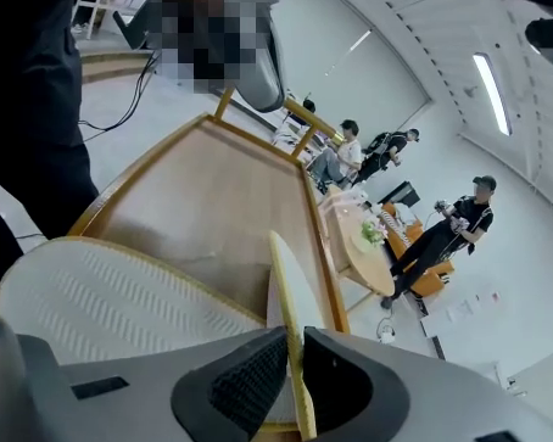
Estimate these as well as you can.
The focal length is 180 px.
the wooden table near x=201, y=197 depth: 24.2 cm
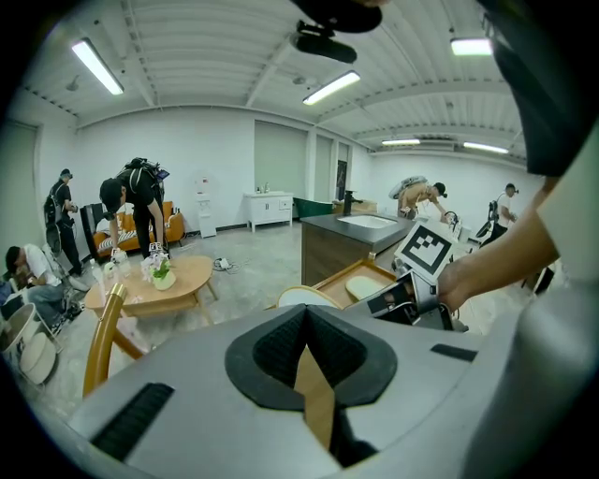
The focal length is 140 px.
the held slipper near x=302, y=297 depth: 24.3 cm
